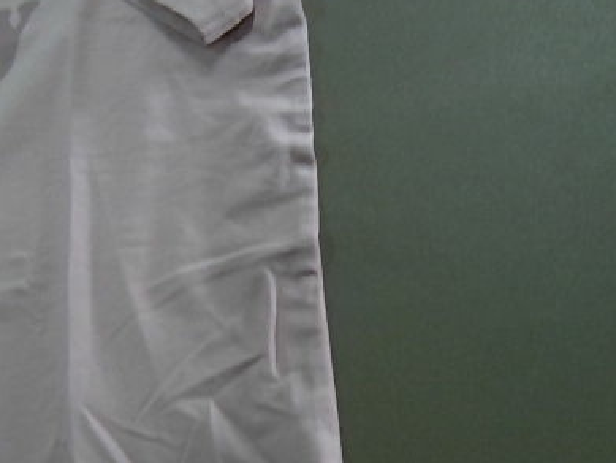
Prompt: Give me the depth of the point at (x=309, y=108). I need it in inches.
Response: It's 12.6 in away.

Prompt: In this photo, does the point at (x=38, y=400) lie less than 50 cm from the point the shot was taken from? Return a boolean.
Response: true

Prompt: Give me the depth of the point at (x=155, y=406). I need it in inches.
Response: Around 11.4 in.

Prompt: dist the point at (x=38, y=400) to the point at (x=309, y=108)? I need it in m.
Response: Best guess: 0.169 m.

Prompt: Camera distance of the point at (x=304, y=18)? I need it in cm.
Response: Maybe 33.7 cm.

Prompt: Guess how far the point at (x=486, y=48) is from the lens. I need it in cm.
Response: It's about 30.7 cm away.

